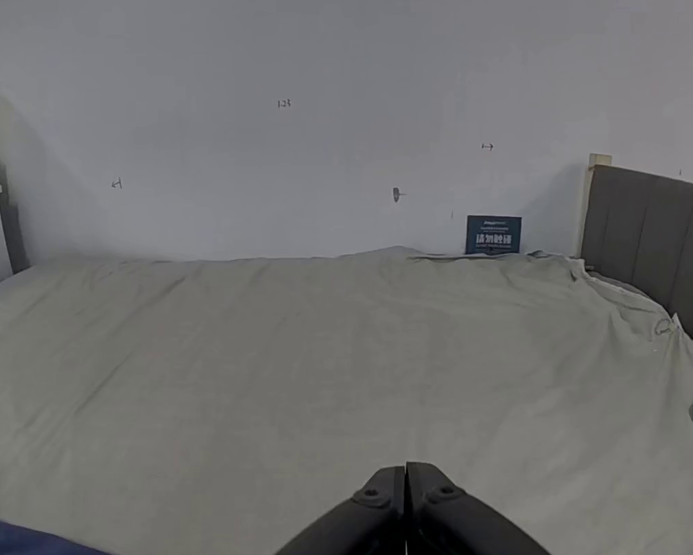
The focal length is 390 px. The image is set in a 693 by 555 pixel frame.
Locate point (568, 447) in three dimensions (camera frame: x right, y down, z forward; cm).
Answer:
(25.7, 20.2, 37.9)

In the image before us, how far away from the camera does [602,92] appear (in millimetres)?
959

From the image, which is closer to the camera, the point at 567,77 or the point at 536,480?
the point at 536,480

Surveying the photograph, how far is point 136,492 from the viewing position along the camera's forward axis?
36.6 cm

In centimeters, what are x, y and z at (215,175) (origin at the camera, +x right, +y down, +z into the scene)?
(-42.8, -32.6, 119.9)

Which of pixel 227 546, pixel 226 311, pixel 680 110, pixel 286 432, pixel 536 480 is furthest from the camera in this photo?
pixel 680 110

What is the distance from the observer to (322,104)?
109.4 cm

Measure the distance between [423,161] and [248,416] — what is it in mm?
895

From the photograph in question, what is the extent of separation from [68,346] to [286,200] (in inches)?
29.65

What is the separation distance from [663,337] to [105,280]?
1.396m

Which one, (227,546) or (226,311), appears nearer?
(227,546)

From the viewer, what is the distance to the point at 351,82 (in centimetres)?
106.3

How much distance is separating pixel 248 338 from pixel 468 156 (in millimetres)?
822

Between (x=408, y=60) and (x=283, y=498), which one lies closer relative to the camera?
(x=283, y=498)

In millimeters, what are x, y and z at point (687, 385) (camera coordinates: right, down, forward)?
(505, 160, 414)

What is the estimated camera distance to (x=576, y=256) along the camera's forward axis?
1091 millimetres

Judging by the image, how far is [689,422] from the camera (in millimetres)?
361

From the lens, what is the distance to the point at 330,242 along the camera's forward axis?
1.228 metres

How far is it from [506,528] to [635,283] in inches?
35.16

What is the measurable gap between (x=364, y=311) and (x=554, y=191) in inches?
30.53

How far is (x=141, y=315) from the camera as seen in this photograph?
0.797 metres

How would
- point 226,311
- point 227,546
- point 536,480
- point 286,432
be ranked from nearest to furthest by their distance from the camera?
point 227,546 < point 536,480 < point 286,432 < point 226,311

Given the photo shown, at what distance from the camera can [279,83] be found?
1085mm
